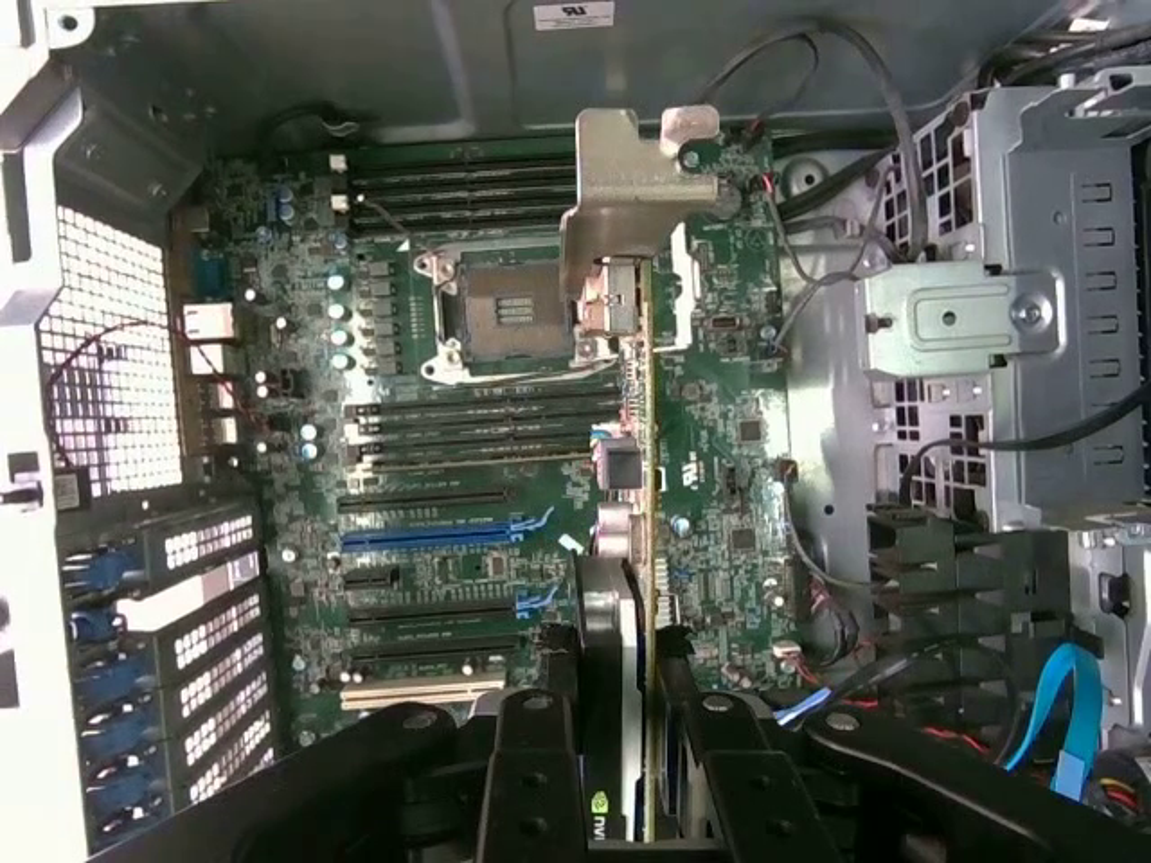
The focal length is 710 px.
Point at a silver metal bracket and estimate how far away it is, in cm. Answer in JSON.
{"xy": [932, 319], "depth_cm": 30.4}
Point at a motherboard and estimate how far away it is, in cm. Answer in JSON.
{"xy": [428, 427], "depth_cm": 37.4}
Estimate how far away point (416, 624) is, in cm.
37.9
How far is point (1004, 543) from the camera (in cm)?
30.9
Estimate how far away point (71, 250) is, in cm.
26.5
